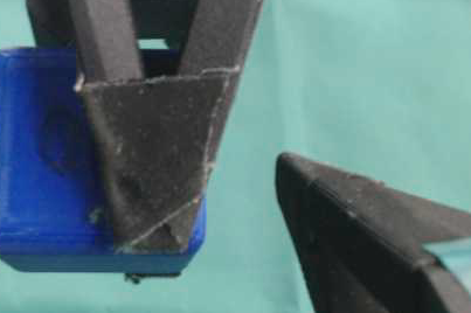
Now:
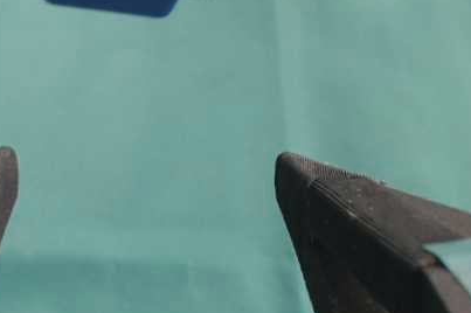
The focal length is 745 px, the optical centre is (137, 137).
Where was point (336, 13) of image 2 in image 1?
[338, 35]
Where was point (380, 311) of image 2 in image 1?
on the gripper
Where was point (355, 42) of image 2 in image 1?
[358, 66]
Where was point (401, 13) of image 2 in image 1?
[406, 34]
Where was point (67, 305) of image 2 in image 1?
out of view
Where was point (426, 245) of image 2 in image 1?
on the gripper
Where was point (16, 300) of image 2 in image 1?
out of view
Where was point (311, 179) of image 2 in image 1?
on the gripper
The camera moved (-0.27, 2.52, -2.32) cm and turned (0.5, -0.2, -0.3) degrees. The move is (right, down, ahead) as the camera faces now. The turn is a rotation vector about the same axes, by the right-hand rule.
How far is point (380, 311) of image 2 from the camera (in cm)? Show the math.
In image 1: it moves with the camera, so can't triangulate
Estimated depth ≈ 13.1 cm
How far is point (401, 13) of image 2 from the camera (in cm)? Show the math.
In image 1: (406, 34)
Lens distortion: small
Without the rotation = (406, 34) rotated by (-0.5, 0.2, 0.3) degrees = (409, 42)
Shift in y = 42 − 13 = 29 px
Pixels from centre = 42 − 137 = -95 px
Depth = (focal length × move down − pixels from centre × move ahead) ÷ shift = (745 × 2.52 − (-95) × (-2.32)) ÷ 29 = (1877.4 − 220.4) ÷ 29 = 1657 ÷ 29 = 57.1 cm
